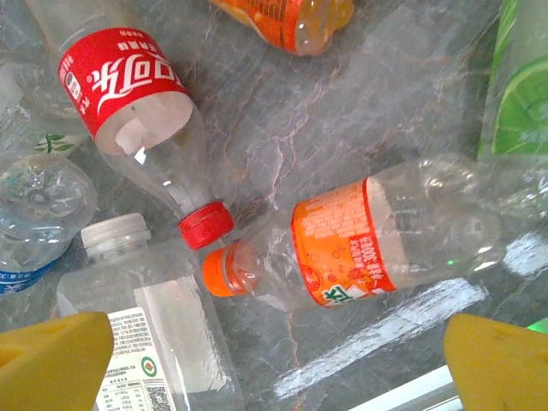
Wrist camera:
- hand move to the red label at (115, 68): 8.6 cm to the left, 6.0 cm up, 12.0 cm forward
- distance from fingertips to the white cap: 15.6 cm
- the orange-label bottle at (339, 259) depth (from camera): 15.1 cm
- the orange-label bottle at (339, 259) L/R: right
